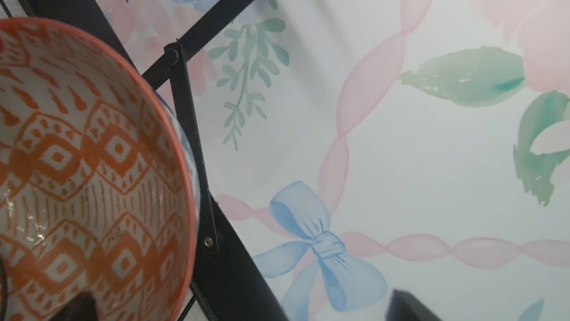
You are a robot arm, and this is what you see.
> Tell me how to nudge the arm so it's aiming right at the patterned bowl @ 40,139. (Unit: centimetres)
9.3 centimeters left, 2.1 centimeters up
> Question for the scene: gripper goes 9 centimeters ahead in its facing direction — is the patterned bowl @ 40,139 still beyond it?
no
